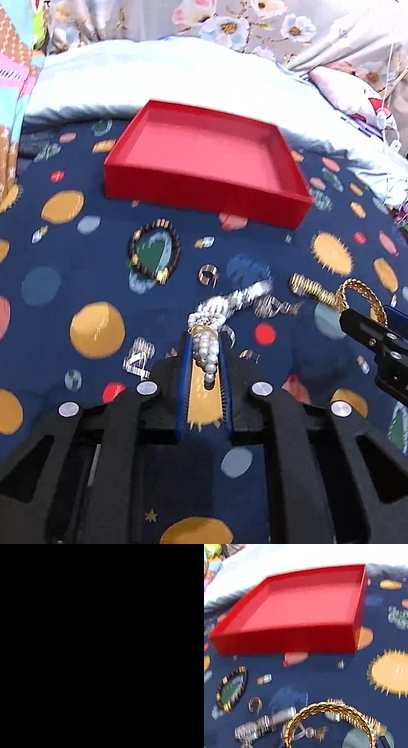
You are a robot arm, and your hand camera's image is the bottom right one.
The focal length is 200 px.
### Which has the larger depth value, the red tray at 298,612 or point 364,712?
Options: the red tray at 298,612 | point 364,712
the red tray at 298,612

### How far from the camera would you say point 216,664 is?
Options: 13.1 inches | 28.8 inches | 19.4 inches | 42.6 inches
13.1 inches

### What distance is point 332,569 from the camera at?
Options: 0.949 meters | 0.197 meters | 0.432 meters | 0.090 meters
0.432 meters

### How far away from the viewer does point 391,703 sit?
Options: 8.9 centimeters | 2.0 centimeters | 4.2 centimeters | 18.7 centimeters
18.7 centimeters

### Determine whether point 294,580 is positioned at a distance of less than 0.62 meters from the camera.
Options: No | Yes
Yes

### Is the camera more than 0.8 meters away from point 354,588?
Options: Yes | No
No

